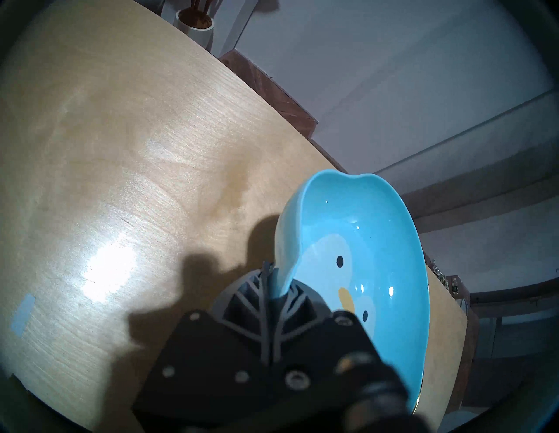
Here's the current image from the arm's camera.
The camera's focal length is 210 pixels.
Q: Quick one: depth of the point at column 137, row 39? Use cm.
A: 21.8
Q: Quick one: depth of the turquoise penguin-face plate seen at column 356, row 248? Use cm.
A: 21.3
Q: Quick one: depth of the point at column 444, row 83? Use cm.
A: 85.0
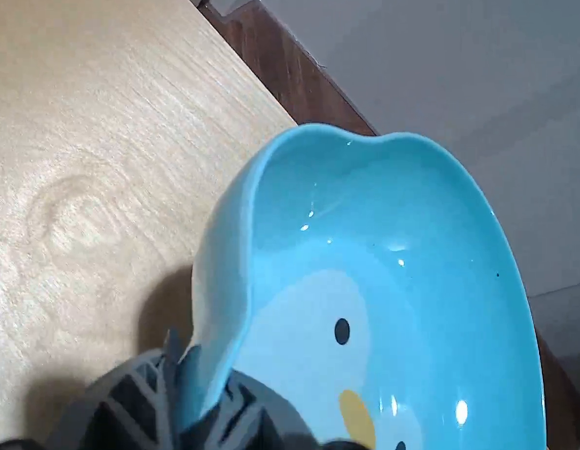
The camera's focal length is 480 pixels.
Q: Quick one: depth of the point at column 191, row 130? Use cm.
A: 31.1
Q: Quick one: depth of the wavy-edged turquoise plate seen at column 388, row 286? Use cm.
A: 23.2
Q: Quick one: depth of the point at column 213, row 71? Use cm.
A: 34.0
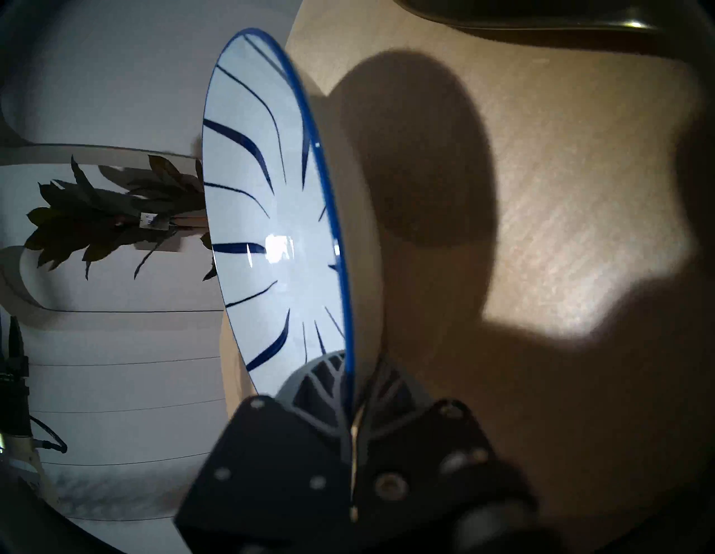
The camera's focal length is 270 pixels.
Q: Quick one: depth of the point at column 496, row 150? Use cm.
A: 7.9
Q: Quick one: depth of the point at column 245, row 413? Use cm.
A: 6.7
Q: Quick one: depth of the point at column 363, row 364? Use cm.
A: 8.0
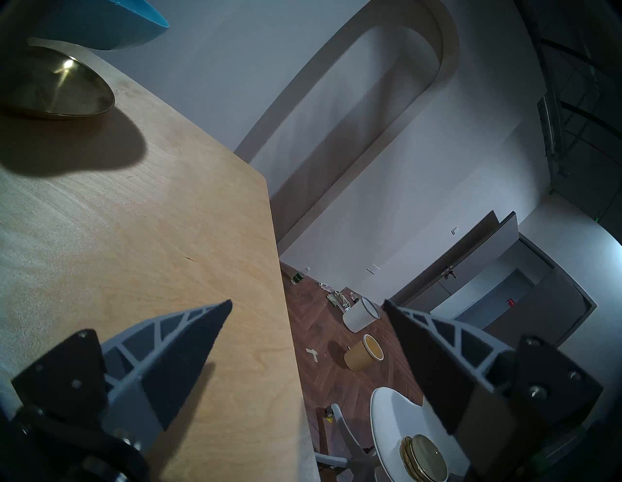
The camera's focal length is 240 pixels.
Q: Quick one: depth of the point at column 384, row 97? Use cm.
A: 166.3
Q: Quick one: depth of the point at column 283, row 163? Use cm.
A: 178.5
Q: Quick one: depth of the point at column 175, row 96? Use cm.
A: 118.6
